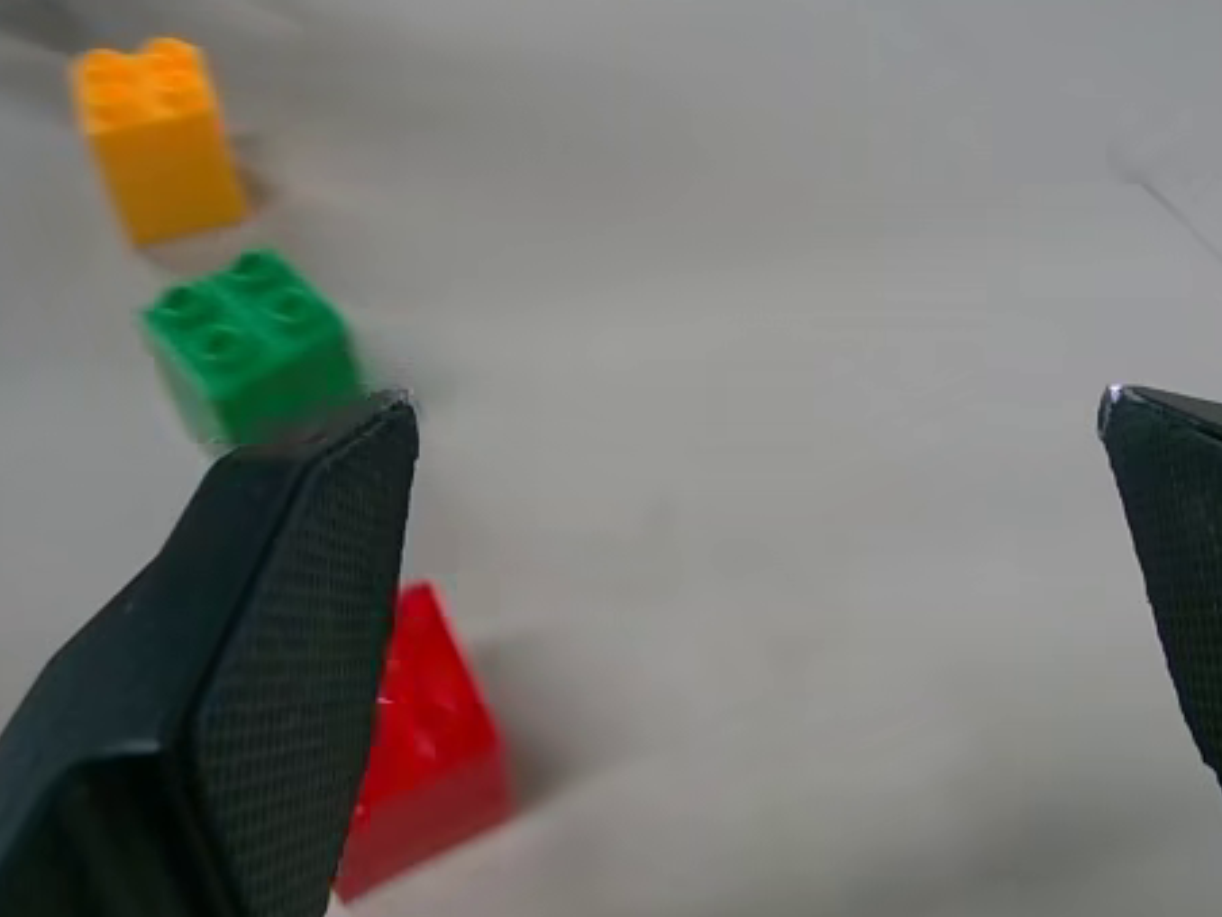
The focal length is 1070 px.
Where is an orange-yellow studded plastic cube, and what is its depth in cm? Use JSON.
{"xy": [147, 104], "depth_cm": 25.5}
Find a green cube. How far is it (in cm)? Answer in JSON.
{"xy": [250, 347], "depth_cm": 20.7}
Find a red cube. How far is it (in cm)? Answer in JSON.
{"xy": [436, 788], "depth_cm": 15.5}
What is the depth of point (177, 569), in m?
0.065
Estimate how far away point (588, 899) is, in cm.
16.9
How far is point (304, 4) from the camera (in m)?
0.350
